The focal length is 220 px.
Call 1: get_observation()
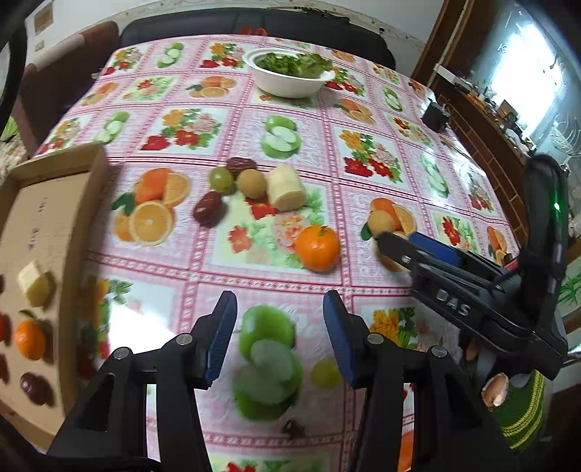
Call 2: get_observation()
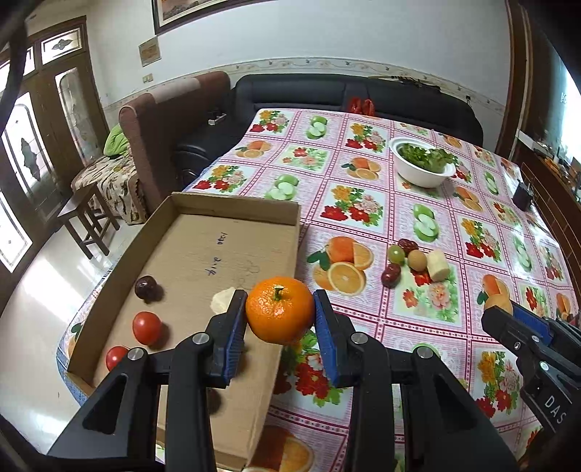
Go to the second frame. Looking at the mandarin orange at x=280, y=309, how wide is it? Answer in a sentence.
Width-wise, the mandarin orange at x=280, y=309 comes in at 3.4 cm.
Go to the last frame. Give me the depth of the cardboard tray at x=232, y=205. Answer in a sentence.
The z-distance from the camera to the cardboard tray at x=232, y=205 is 31.2 cm.
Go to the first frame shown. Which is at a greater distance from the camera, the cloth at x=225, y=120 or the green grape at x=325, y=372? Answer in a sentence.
As for the cloth at x=225, y=120 and the green grape at x=325, y=372, the farther away is the cloth.
